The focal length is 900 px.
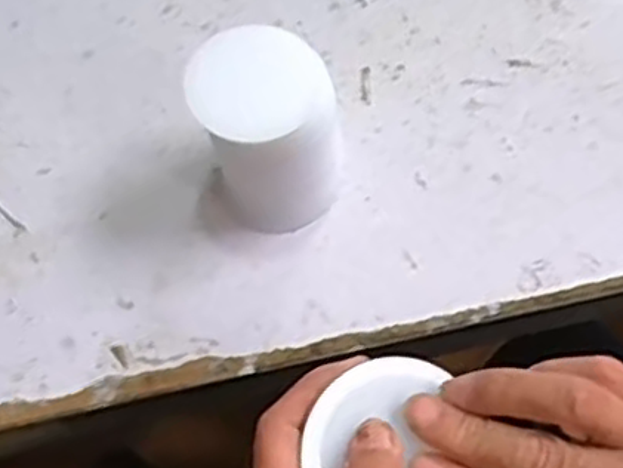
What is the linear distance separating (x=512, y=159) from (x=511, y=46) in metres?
0.071

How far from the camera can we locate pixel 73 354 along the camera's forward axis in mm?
429

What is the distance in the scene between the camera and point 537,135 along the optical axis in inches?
18.68

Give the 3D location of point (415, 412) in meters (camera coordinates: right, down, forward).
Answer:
(0.038, 0.065, 0.328)

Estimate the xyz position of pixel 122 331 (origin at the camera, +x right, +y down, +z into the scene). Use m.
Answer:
(-0.091, 0.047, 0.432)

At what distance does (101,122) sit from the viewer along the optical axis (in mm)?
484

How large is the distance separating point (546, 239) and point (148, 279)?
0.649ft

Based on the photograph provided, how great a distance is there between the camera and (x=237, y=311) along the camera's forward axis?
43.5cm

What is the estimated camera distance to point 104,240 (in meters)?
0.454

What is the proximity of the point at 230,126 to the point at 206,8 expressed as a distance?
0.516 ft

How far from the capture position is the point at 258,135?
38.7 centimetres

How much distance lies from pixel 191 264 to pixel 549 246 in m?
0.177

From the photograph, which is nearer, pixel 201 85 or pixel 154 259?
pixel 201 85

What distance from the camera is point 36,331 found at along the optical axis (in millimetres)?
434

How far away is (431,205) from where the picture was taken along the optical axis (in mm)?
457

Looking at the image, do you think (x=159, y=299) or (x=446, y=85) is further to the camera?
(x=446, y=85)

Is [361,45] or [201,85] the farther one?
[361,45]

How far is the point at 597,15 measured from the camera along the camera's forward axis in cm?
50.6

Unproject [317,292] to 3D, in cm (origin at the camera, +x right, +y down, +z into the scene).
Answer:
(0.3, 2.8, 43.7)

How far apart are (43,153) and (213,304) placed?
12.6cm

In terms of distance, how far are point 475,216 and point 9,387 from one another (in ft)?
0.787

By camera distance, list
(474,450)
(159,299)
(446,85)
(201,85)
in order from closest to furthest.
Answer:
(474,450) → (201,85) → (159,299) → (446,85)

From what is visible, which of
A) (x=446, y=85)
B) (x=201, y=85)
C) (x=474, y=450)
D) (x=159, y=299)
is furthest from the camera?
(x=446, y=85)
